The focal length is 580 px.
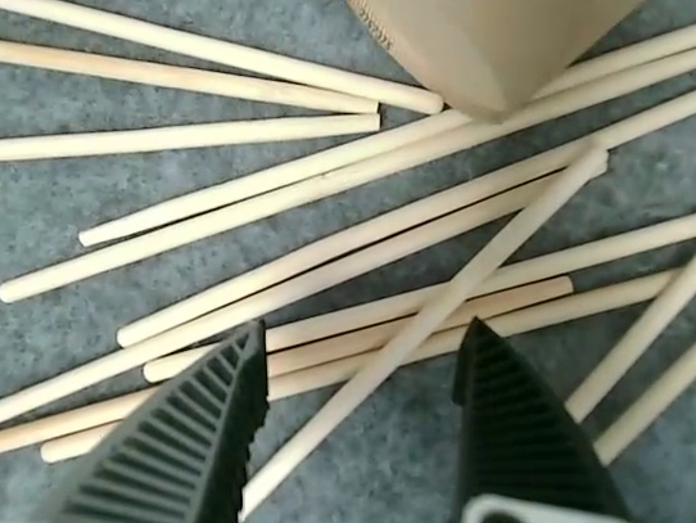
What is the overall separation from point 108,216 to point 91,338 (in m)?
0.031

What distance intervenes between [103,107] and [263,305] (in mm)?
65

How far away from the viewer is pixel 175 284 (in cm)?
14.3

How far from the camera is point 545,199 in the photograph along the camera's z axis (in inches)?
5.28

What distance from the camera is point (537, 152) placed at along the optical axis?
0.140 metres

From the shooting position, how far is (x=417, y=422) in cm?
13.8

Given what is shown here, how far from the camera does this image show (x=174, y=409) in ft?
0.324

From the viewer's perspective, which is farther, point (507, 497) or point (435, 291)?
point (435, 291)

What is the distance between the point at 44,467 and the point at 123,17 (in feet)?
0.372

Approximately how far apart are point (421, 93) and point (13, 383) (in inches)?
4.90

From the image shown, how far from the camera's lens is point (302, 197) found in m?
0.140

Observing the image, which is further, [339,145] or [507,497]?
[339,145]

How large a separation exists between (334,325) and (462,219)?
0.129ft

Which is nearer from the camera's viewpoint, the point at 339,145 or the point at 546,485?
the point at 546,485

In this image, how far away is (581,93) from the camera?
0.448ft

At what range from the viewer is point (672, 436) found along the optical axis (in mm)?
134

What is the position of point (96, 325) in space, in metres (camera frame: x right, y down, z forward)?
(-0.063, 0.016, 0.143)

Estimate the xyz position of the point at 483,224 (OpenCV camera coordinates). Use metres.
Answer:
(0.032, -0.009, 0.139)

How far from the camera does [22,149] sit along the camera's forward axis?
0.472 feet

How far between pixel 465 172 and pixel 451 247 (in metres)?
0.018

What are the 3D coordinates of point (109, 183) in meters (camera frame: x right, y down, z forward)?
(-0.060, -0.020, 0.144)
